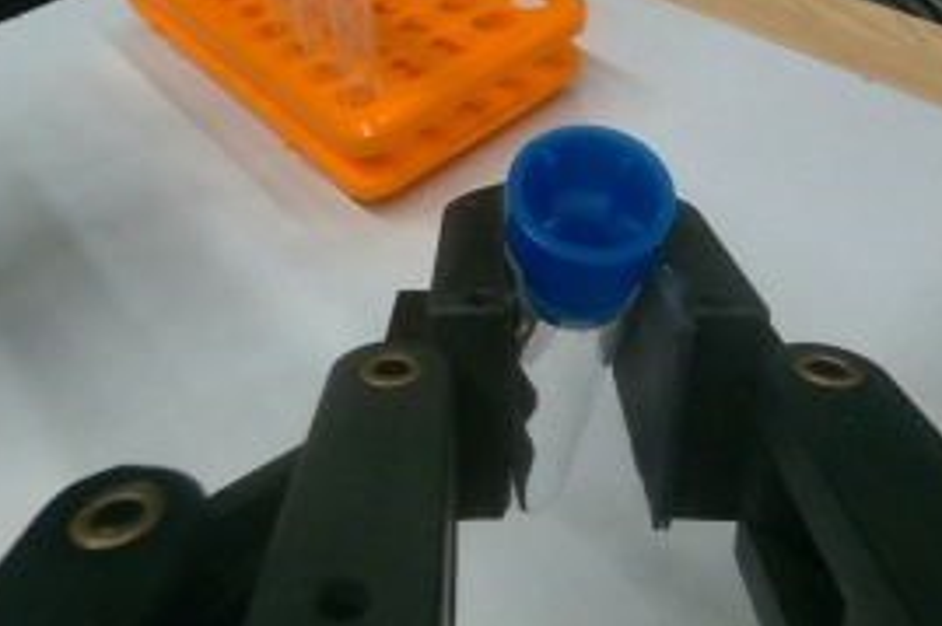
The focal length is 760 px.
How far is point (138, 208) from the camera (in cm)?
31.9
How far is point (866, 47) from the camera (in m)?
0.391
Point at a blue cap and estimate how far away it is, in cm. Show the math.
Position in the image: (590, 215)
Endpoints: (591, 127), (591, 326)
Span in the image = 326 - 127 = 199 px
Physical span: about 2.3 cm
Depth = focal length * physical span / span in the image = 760 * 2.3 / 199 = 8.8 cm
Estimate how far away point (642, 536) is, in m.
0.207
